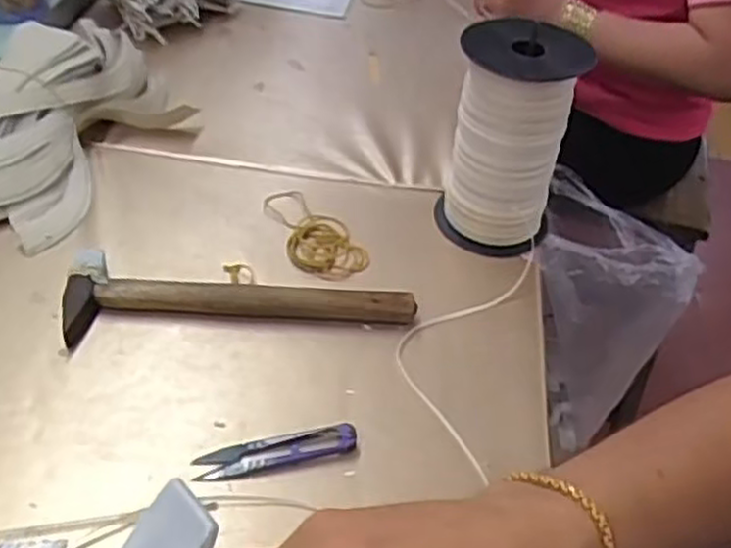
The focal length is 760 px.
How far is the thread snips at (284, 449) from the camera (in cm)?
47.5
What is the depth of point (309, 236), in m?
0.633
